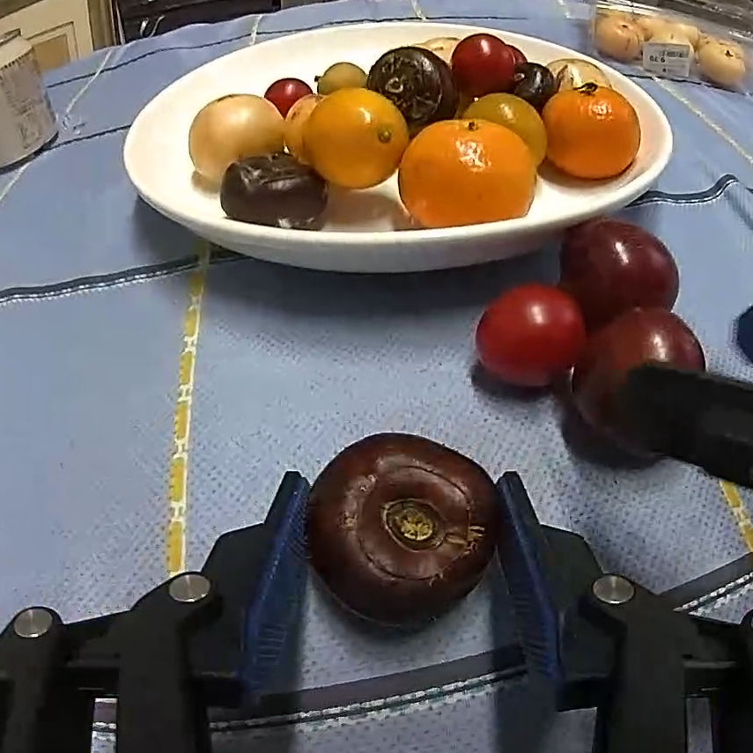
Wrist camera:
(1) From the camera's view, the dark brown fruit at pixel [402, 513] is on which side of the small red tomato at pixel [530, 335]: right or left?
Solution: left
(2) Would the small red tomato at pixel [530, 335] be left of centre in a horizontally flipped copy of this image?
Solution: yes
